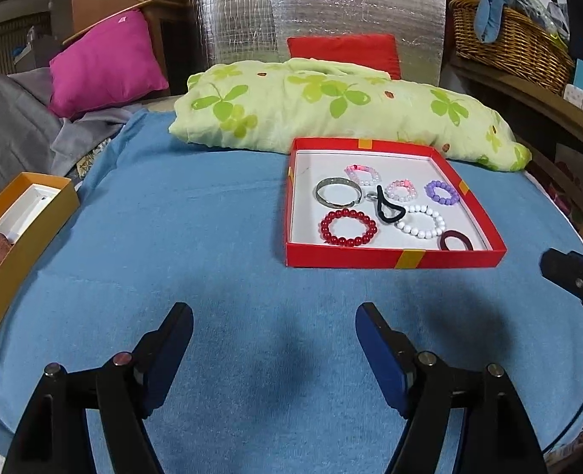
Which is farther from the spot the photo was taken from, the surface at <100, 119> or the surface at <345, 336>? the surface at <100, 119>
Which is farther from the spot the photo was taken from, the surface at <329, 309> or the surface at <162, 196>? the surface at <162, 196>
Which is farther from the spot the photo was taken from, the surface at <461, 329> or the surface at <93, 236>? the surface at <93, 236>
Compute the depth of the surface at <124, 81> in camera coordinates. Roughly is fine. 53 centimeters
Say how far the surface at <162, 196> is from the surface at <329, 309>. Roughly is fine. 30 centimeters
